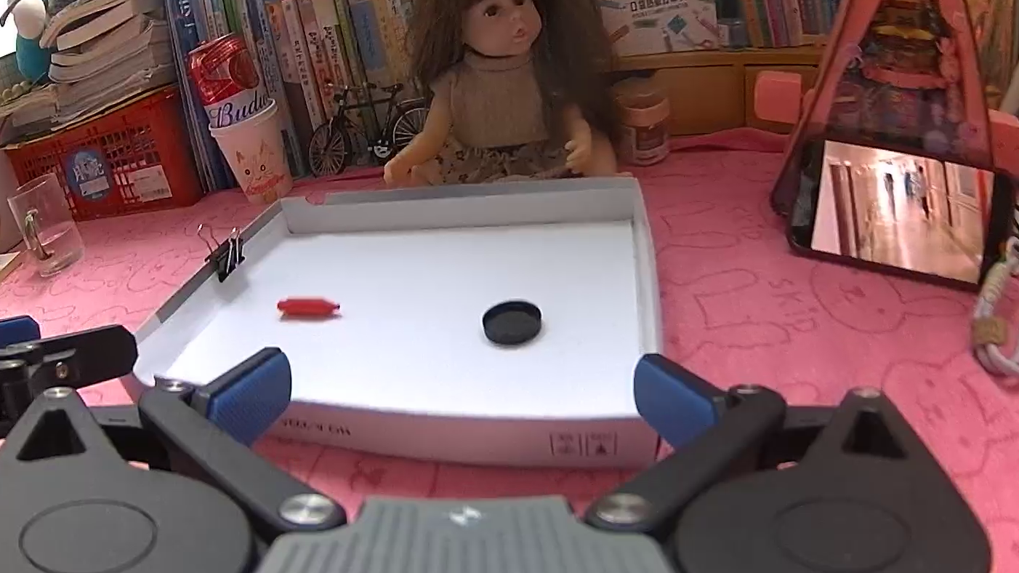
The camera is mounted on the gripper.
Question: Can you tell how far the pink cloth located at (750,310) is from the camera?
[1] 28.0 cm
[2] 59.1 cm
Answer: 1

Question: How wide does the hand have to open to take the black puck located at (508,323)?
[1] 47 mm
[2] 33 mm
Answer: 2

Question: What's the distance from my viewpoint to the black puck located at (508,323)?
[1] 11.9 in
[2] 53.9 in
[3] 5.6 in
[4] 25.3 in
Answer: 1

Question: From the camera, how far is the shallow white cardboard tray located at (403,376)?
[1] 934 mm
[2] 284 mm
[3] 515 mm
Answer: 2

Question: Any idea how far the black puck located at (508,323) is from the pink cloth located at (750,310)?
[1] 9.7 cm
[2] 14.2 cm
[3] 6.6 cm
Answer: 2

